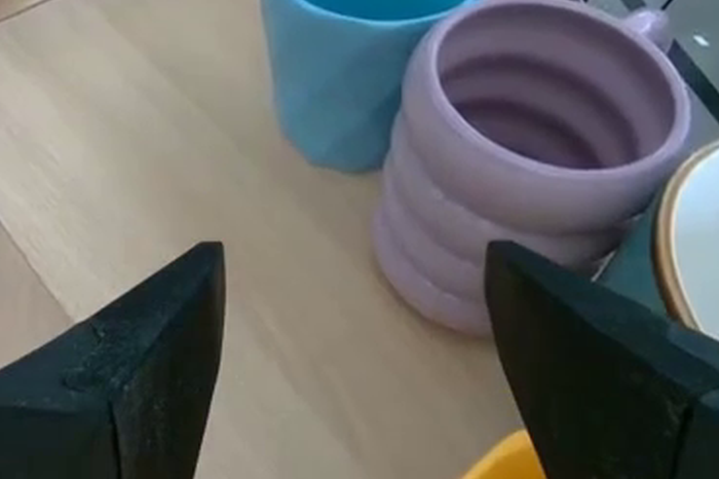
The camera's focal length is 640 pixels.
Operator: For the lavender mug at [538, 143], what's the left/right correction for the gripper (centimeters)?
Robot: Best guess: 8.0 centimeters right.
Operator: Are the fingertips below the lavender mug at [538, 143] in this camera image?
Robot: Yes.
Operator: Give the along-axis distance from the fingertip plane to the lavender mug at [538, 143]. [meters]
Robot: The lavender mug at [538, 143]: 0.134 meters.
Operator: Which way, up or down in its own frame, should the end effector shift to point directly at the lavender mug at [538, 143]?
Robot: You'd move down.
